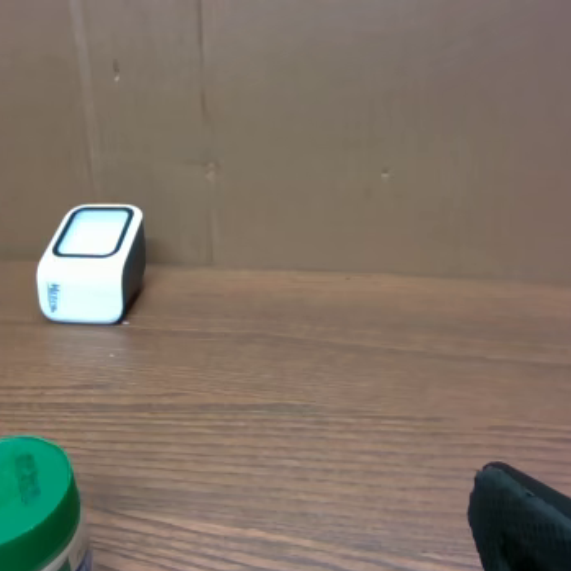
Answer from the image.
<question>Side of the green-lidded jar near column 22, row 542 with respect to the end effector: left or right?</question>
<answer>left</answer>
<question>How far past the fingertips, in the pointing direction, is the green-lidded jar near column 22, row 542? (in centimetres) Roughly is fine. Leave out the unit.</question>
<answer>8</answer>
